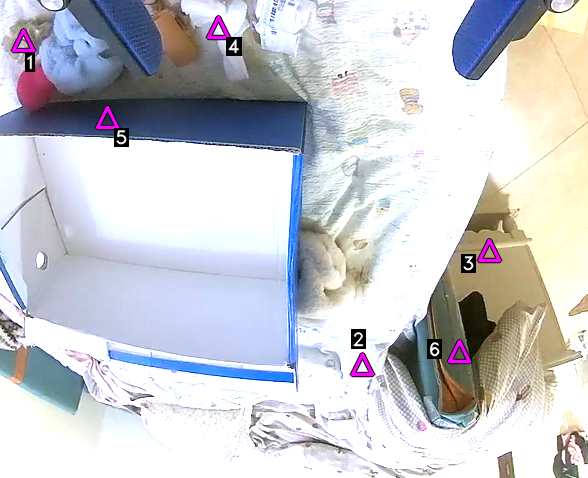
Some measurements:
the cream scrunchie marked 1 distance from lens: 20.5 centimeters
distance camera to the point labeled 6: 54.7 centimeters
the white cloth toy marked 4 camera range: 22.1 centimeters
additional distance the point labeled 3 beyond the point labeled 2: 30.3 centimeters
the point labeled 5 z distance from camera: 23.2 centimeters
